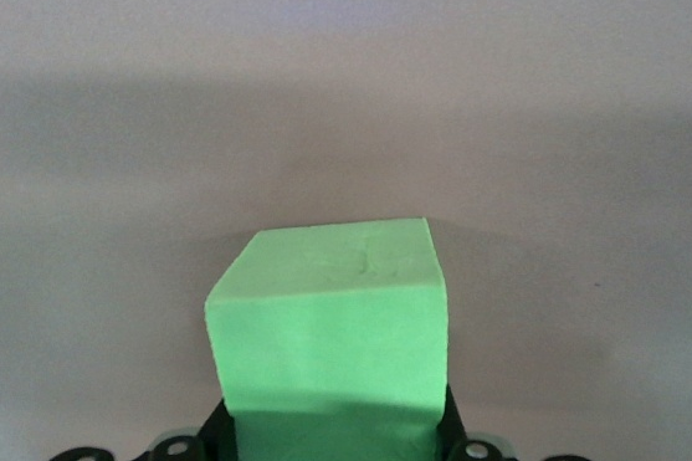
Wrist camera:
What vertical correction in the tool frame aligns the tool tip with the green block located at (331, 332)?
1.7 in up
